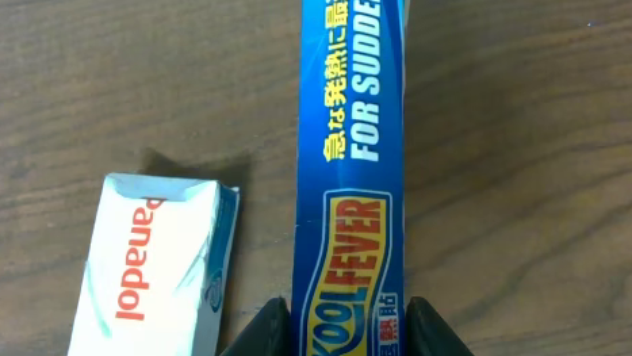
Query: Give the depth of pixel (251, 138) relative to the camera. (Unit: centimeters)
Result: It's 20.4 cm away.
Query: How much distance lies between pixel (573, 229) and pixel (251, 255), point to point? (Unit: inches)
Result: About 5.3 in.
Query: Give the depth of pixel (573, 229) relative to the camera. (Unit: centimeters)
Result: About 17.3 cm from the camera.
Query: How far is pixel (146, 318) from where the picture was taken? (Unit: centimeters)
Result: Approximately 16.2 cm.
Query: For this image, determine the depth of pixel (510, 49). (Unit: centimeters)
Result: About 19.3 cm from the camera.
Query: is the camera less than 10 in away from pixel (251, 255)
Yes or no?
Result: yes
